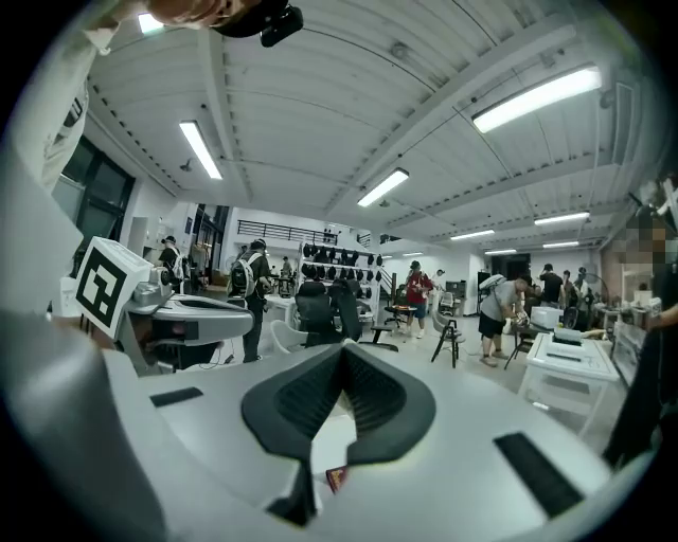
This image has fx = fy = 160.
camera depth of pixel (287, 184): 2.84 m
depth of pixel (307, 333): 1.46 m
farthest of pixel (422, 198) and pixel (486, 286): pixel (422, 198)
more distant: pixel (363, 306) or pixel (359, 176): pixel (363, 306)
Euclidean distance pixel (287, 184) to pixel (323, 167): 0.95 m
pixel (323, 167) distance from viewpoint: 2.32 m
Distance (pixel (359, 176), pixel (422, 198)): 1.51 m
